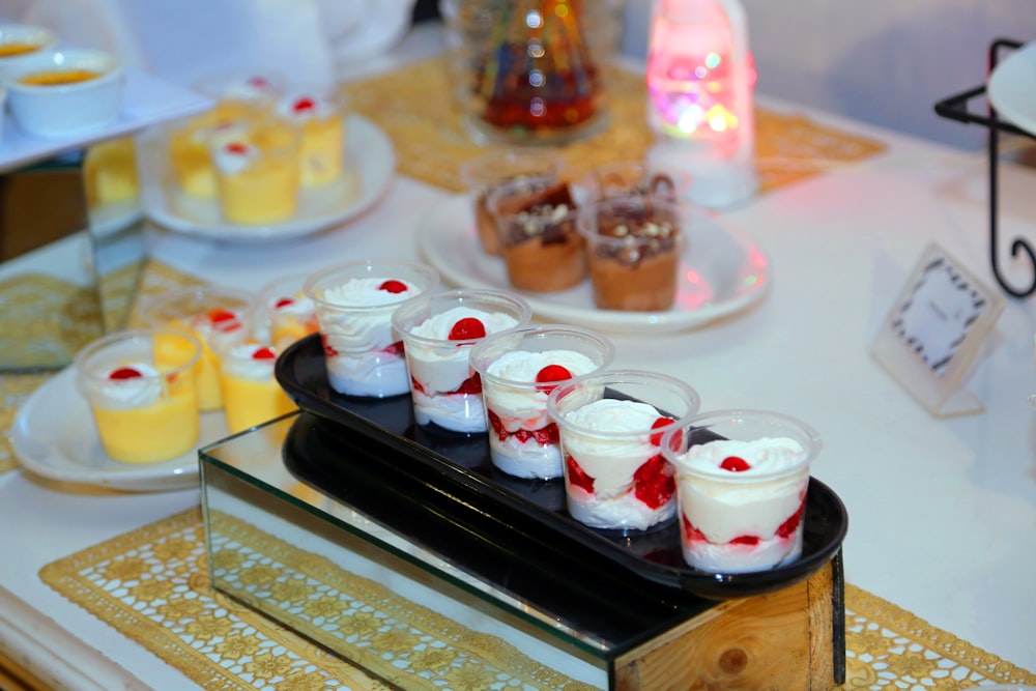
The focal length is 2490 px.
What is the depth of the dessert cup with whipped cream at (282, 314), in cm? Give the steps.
Opposite edges: (281, 278), (281, 353)
Real span ≈ 4.6 cm
Span in the image = 353 - 278 = 75 px
Distance = focal length * real span / span in the image = 2490 * 4.6 / 75 = 152.7 cm
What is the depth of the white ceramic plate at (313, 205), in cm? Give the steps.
Opposite edges: (141, 187), (396, 171)
Real span ≈ 19.5 cm
Span in the image = sqrt((396 - 141)^2 + (187 - 171)^2) = 256 px
Distance = focal length * real span / span in the image = 2490 * 19.5 / 256 = 189.7 cm
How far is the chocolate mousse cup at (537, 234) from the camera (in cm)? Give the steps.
Opposite edges: (523, 178), (555, 292)
Real span ≈ 8.1 cm
Span in the image = sqrt((555 - 523)^2 + (292 - 178)^2) = 118 px
Distance = focal length * real span / span in the image = 2490 * 8.1 / 118 = 170.9 cm
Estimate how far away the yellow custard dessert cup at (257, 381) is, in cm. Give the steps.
Opposite edges: (236, 346), (263, 423)
Real span ≈ 4.9 cm
Span in the image = sqrt((263 - 236)^2 + (423 - 346)^2) = 82 px
Distance = focal length * real span / span in the image = 2490 * 4.9 / 82 = 148.8 cm
